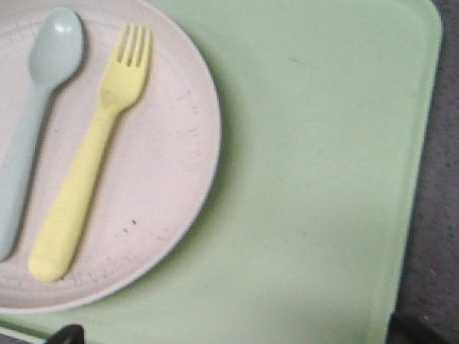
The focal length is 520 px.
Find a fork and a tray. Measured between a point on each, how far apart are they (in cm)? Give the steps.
Fork: pixel (122, 84), depth: about 32.2 cm
Tray: pixel (261, 315), depth: about 28.3 cm
Gap in the image plane: about 15.9 cm
Depth gap = 32.2 - 28.3 = 3.9 cm
Straight-line distance = sqrt(gap in the image plane^2 + depth gap^2) = sqrt(15.9^2 + 3.9^2) = 16.4 cm
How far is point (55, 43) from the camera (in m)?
0.327
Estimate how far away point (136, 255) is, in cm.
28.5
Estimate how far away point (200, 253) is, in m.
0.295
